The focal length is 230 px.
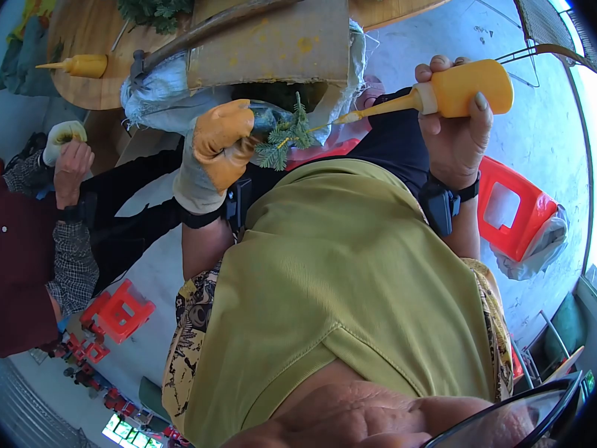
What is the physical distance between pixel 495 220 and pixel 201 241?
4.627ft

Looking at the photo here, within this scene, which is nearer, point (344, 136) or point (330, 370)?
point (330, 370)

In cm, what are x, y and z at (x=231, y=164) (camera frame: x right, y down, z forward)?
(-6.4, -5.7, 21.0)

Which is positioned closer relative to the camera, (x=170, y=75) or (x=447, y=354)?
(x=447, y=354)

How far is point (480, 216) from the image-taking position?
831 millimetres

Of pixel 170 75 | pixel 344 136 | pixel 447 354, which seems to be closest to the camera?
pixel 447 354

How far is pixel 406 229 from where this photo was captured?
0.230 metres

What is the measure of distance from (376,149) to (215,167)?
381 mm

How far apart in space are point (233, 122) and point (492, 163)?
1148 millimetres

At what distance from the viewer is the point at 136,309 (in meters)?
1.588

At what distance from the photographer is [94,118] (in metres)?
1.175

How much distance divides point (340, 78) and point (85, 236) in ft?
1.669

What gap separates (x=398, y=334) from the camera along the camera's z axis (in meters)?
0.159

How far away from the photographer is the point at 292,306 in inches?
7.52

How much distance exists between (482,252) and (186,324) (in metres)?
1.535

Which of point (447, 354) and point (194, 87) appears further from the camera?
point (194, 87)

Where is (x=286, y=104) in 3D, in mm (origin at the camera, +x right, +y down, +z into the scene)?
(-29, -313, 549)

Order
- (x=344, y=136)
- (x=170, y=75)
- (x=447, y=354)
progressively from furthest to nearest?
(x=344, y=136), (x=170, y=75), (x=447, y=354)

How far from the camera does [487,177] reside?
2.548 ft

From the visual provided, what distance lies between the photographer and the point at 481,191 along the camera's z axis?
82.2 cm

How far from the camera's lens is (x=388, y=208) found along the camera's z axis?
0.903 feet

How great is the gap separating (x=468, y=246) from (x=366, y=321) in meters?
0.209

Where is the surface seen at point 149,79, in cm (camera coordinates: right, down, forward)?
(-24.1, -23.7, 26.2)
